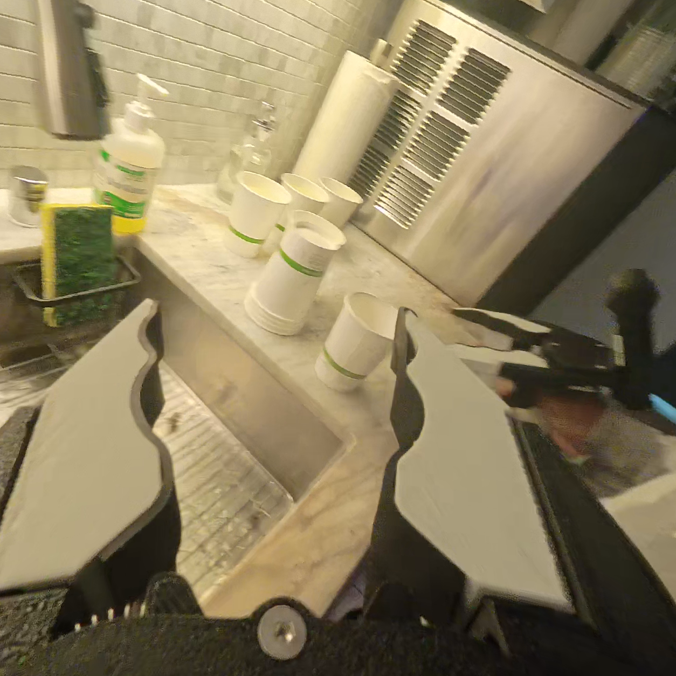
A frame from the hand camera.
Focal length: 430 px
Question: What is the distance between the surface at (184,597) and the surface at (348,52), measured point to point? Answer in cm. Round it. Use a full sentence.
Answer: A string stretched from the surface at (184,597) to the surface at (348,52) would measure 99 cm.

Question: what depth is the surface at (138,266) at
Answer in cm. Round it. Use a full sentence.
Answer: The surface at (138,266) lies at roughly 62 cm from the camera.

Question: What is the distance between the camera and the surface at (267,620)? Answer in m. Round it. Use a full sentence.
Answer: Relative to the camera, the surface at (267,620) sits at a depth of 0.05 m.

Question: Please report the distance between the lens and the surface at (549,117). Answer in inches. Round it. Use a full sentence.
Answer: The surface at (549,117) is at a depth of 33 in.

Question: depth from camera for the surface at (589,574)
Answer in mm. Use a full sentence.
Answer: The surface at (589,574) appears at a camera distance of 67 mm.

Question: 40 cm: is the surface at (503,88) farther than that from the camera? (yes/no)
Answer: yes

